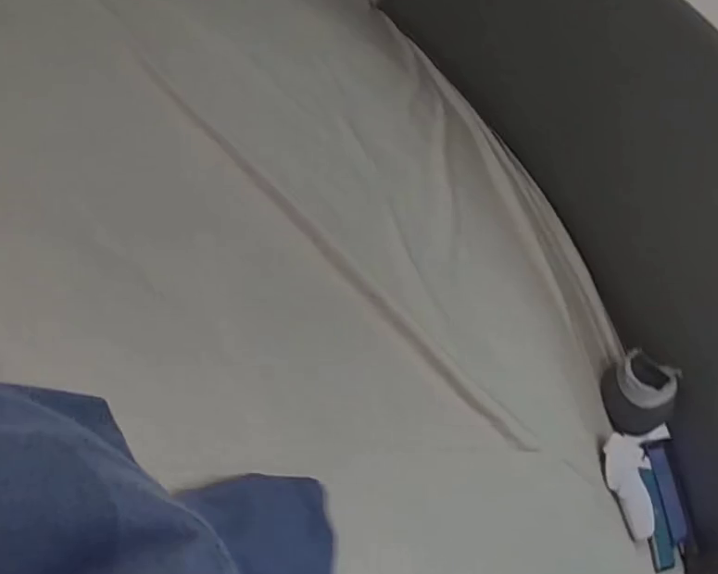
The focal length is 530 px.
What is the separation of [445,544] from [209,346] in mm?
215

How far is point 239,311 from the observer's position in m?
0.34

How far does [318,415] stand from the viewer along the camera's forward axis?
336mm

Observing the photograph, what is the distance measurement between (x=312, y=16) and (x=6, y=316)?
33.75 inches

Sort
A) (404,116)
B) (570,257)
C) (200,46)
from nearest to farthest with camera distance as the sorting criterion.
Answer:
(200,46) → (404,116) → (570,257)

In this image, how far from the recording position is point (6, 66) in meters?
0.37

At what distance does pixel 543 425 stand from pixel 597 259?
0.46m

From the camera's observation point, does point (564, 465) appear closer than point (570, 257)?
Yes

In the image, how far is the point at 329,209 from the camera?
49.6cm

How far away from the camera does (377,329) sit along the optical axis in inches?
16.94

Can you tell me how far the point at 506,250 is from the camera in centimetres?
72.8

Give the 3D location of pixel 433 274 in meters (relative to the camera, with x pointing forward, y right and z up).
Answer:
(0.546, 0.075, 0.014)

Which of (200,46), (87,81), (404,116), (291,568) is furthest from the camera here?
(404,116)

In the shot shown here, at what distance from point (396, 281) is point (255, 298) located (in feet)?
0.54

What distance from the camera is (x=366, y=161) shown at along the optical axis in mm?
614

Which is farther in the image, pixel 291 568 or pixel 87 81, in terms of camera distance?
pixel 87 81

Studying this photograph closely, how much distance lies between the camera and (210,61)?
1.838 ft

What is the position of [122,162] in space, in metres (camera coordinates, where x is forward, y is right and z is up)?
(0.368, -0.168, 0.101)

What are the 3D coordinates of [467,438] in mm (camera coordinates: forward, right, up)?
(429, 94, -118)

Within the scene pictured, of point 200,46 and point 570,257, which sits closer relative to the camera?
point 200,46

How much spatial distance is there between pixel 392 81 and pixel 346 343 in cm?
64.3

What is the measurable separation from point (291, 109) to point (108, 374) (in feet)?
1.37

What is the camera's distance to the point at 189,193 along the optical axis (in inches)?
15.36
